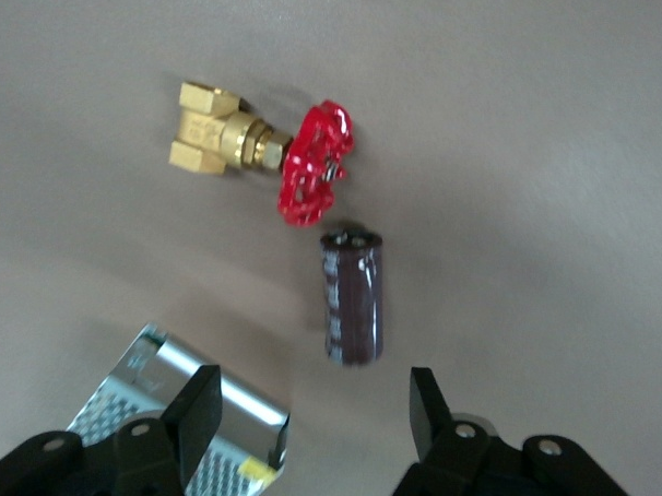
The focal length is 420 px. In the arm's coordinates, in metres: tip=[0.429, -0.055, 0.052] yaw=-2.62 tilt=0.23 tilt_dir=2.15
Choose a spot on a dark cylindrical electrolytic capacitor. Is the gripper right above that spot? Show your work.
Dark cylindrical electrolytic capacitor: at (351, 296)
Going straight down, the gripper lands at: (319, 316)
Error right in the picture ≈ 0.016 m
Error up in the picture ≈ 0.026 m
Picture right, in the arm's axes = (cos(yaw), sin(yaw)) = (cos(-2.62), sin(-2.62)) = (-0.867, -0.498)
Picture up, in the arm's axes = (-sin(yaw), cos(yaw)) = (0.498, -0.867)
Move = error right × picture right + error up × picture up = 0.016 × (-0.867, -0.498) + 0.026 × (0.498, -0.867) = (-0.001, -0.031) m
New position = tip + move = (0.429, -0.055) + (-0.001, -0.031) = (0.428, -0.086) m
Distance to move = √((-0.001)² + (-0.031)²) = 0.031 m
Lined up (within 0.02 m)? 0.031 ≥ 0.02, so no
